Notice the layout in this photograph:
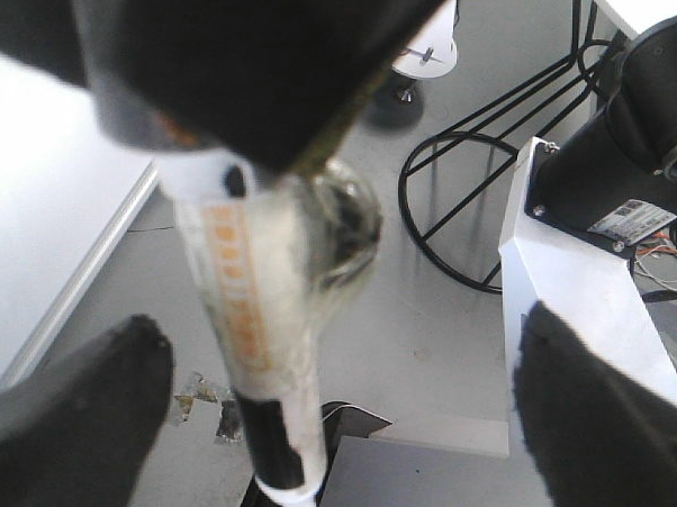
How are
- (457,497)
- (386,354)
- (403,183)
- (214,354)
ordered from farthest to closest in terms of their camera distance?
(403,183) > (386,354) > (214,354) > (457,497)

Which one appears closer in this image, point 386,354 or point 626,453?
point 626,453

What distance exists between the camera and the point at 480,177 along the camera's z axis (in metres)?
1.440

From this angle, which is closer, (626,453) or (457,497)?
(626,453)

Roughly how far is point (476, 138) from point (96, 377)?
1.505 meters

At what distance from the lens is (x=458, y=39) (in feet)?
5.478

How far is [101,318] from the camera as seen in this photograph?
3.358 feet

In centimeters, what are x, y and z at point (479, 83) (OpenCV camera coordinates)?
(41.6, -50.0, 160.7)

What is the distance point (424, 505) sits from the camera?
0.636 meters

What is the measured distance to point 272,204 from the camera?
0.068m

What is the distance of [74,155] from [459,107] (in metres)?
1.321

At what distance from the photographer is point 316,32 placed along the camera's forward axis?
5.3 centimetres

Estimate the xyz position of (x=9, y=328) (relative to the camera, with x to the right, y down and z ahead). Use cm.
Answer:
(-20.4, 4.6, 34.9)

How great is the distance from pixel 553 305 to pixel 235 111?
420mm

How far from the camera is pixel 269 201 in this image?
0.222 ft

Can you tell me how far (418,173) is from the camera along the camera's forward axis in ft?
4.556

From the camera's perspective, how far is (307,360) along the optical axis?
0.091 metres

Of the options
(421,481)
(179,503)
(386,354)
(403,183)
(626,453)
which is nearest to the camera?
(626,453)

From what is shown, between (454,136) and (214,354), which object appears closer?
(214,354)

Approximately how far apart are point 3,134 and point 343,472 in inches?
26.33

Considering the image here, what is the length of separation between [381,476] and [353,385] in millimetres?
373

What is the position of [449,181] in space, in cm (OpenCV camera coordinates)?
(28.4, -18.5, 140.4)

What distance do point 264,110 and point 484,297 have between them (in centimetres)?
128.3
